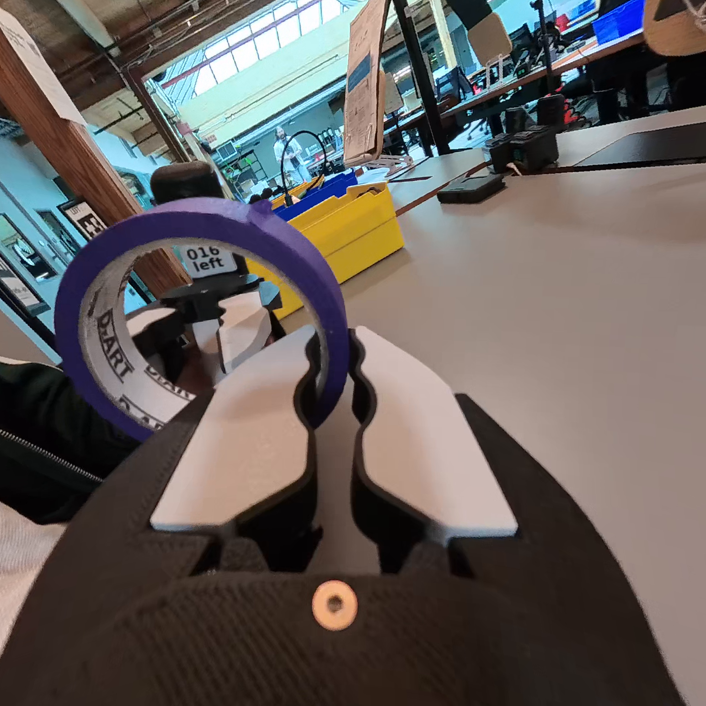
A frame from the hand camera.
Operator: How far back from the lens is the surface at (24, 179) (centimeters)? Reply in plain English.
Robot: Looking through the camera, the surface at (24, 179) is about 432.1 centimeters away.
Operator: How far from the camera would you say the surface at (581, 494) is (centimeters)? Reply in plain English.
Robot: In camera coordinates, the surface at (581, 494) has a depth of 17.9 centimeters.
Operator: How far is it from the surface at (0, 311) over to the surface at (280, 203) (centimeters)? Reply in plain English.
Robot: The surface at (280, 203) lies at a distance from the surface at (0, 311) of about 330.8 centimeters.
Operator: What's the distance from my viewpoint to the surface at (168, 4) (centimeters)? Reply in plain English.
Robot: The range from the camera to the surface at (168, 4) is 454.8 centimeters.
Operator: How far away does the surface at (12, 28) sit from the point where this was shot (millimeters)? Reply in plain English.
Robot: Along the camera's viewing axis, the surface at (12, 28) is 1405 millimeters out.
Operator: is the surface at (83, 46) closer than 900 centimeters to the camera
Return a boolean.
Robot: true
